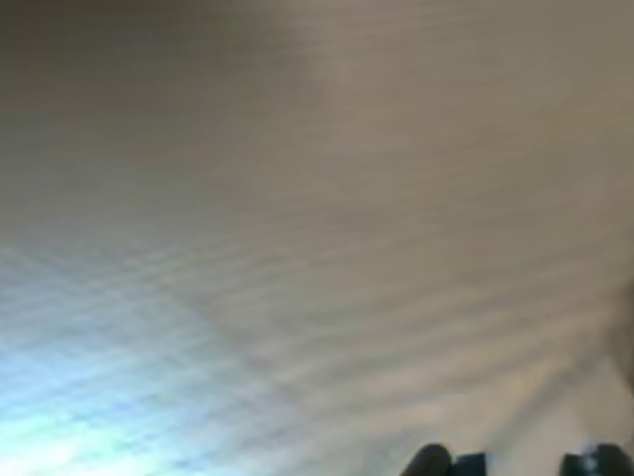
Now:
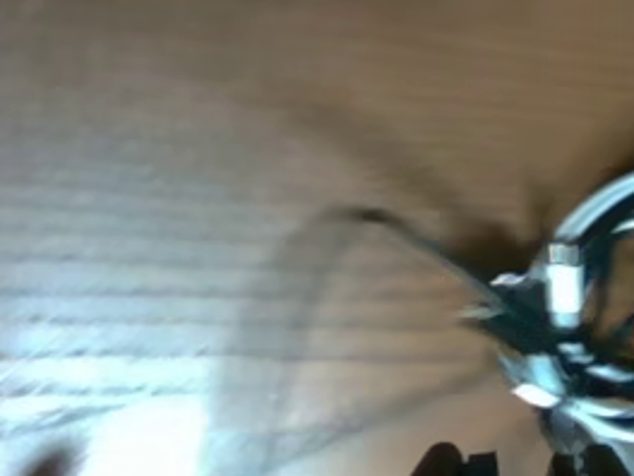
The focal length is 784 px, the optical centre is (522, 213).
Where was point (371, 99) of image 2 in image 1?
[133, 196]
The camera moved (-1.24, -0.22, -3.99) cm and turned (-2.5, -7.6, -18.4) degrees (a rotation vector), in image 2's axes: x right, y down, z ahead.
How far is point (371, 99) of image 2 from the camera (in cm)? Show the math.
Same point in image 1: (133, 196)
Lens distortion: small
Corrected for the turn = (133, 196) rotated by (2.5, 7.6, 18.4) degrees = (281, 64)
Parallax in x = 281 - 371 = -90 px
Pixels from centre = 281 - 522 = -241 px
Depth = (focal length * move right - pixels from centre * move ahead) / parallax = (784 * (-1.24) - (-241) * (-3.99)) / (-90) = (-972.16 - 961.59) / (-90) = -1933.75 / (-90) = 21.5 cm
